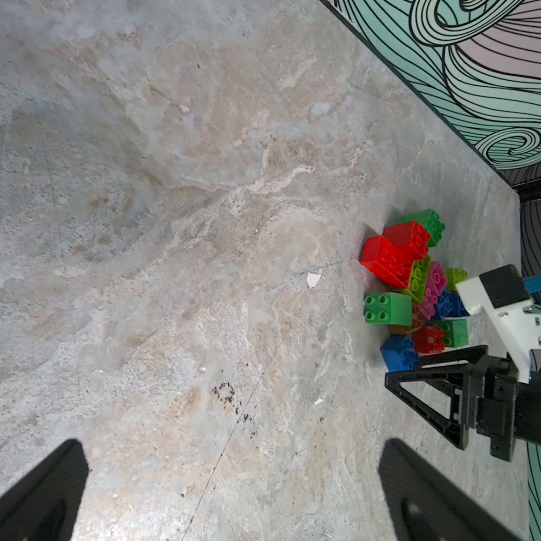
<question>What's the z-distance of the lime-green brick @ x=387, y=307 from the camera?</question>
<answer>That's 33.8 cm.</answer>
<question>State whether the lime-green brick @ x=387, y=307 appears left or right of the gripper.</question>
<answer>That's right.</answer>
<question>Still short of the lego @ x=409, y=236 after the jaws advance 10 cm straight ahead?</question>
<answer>yes</answer>
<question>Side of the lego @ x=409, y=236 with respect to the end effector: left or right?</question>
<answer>My answer: right.</answer>
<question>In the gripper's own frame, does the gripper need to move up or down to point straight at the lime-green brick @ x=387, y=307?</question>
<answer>The gripper should go down.</answer>
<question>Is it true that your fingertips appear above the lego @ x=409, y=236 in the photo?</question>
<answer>No.</answer>
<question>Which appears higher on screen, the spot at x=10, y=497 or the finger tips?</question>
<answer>In the frame, the finger tips appear higher than the spot at x=10, y=497.</answer>
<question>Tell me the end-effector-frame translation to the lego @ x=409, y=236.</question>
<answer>Move 20.7 cm to the right, 4.1 cm down and 27.9 cm forward.</answer>
